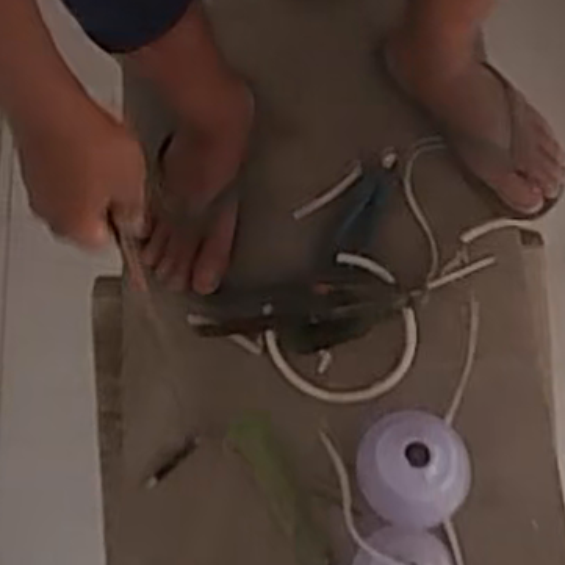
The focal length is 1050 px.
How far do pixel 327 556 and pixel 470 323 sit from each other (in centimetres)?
25.3

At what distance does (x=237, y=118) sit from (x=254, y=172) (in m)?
0.080

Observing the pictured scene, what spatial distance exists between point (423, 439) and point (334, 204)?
10.20 inches

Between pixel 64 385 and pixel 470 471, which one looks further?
pixel 64 385

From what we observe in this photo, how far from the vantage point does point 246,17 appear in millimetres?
1174

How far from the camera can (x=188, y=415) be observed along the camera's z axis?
1.010 metres

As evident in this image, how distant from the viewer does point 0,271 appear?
91.17 inches

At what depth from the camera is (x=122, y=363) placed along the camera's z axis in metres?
1.026

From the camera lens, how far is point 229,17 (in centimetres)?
116.6

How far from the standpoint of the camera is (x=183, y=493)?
3.262ft

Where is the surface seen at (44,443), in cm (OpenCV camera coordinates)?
(-51.4, 34.2, 231.9)

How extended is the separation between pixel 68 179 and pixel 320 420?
496 millimetres

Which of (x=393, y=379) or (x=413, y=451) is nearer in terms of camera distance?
(x=413, y=451)

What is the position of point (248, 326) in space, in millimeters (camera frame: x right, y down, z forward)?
(-34, 41, 1040)

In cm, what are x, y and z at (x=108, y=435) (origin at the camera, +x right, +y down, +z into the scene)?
(-17.3, 15.0, 106.9)

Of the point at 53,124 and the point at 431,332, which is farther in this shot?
the point at 431,332

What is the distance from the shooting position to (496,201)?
1.051m

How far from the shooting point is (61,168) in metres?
0.573

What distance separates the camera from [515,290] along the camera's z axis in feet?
3.434

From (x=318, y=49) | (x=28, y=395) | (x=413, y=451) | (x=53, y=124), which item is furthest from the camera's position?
(x=28, y=395)

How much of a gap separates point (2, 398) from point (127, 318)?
52.51 inches

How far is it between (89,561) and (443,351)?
1.498 meters

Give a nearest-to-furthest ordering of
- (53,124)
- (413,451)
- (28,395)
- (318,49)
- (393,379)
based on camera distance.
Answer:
1. (53,124)
2. (413,451)
3. (393,379)
4. (318,49)
5. (28,395)
